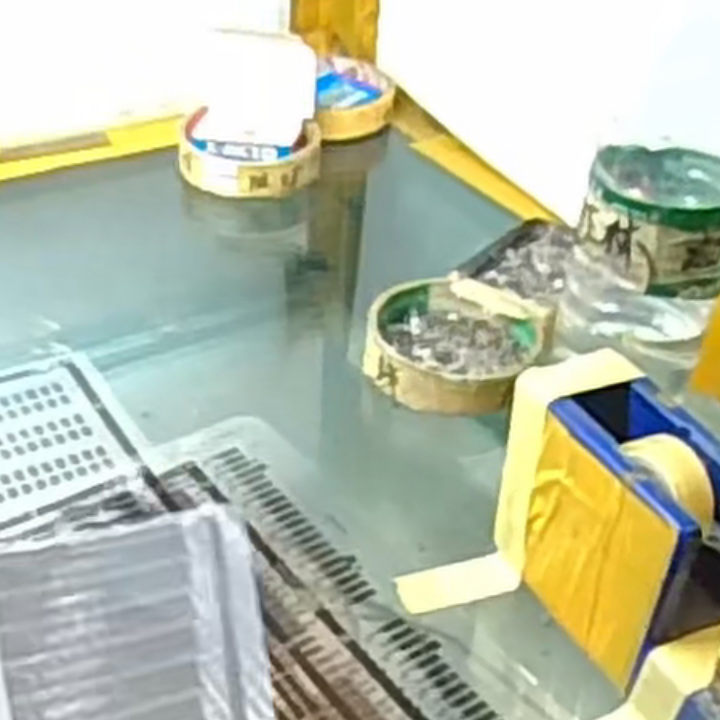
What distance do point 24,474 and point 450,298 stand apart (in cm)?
23.0

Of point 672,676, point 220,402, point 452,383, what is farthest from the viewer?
point 220,402

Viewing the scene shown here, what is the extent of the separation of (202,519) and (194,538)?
1.4 cm

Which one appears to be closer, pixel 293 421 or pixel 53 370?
pixel 53 370

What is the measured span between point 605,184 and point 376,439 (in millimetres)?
479

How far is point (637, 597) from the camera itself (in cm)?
39.5

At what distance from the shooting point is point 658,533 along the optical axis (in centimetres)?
37.9

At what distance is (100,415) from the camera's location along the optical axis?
53.7 cm

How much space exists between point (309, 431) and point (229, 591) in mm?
529

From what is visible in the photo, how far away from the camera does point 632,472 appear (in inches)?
15.40

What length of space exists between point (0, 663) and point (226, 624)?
0.079m

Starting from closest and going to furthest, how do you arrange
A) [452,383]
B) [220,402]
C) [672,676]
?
[672,676]
[452,383]
[220,402]

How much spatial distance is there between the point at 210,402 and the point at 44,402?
34.3cm

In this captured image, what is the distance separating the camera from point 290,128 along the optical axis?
761 millimetres

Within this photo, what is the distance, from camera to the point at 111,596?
432 millimetres

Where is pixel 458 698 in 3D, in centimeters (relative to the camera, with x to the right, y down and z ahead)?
(3.5, 11.9, 41.1)

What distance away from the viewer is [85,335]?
0.869 metres

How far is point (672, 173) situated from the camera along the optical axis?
0.535m

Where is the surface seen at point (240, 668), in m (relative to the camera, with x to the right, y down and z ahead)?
(-0.039, 0.100, 0.382)

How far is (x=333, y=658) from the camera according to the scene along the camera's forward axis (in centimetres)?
42.2

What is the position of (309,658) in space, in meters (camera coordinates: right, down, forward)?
(-0.018, 0.107, 0.421)

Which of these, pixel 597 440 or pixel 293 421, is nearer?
pixel 597 440
